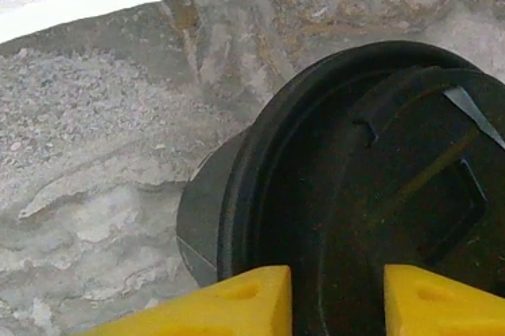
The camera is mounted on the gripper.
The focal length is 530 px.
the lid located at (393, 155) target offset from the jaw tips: 0.011 metres right / 0.019 metres up / 0.017 metres forward
